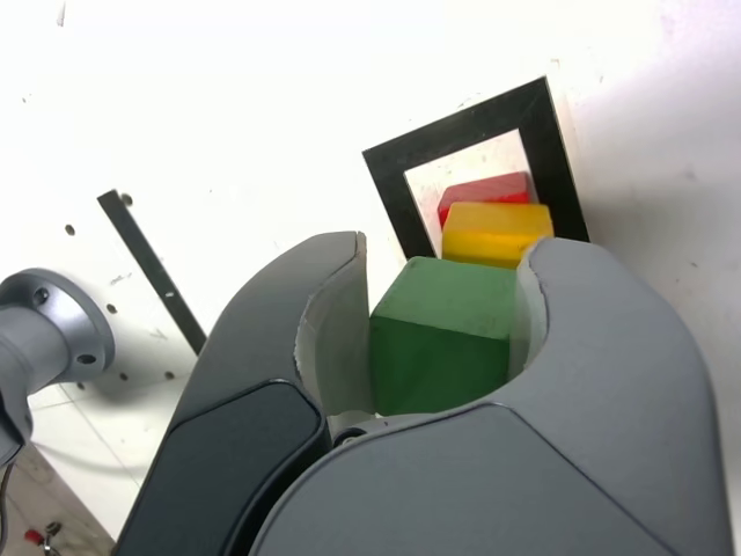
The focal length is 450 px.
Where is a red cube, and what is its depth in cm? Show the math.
Position in the image: (507, 188)
Edge pixels: (438, 208), (527, 183)
Span in the image = √((527 - 438)² + (208 - 183)²) = 92 px
True span ≈ 4.2 cm
Depth = focal length × true span / span in the image = 450 × 4.2 / 92 = 20.5 cm
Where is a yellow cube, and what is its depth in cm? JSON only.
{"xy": [492, 243], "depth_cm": 16.2}
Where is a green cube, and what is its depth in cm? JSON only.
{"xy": [464, 352], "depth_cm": 12.0}
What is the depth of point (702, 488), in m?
0.052
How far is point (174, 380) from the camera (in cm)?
37.2
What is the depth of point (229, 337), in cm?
8.5
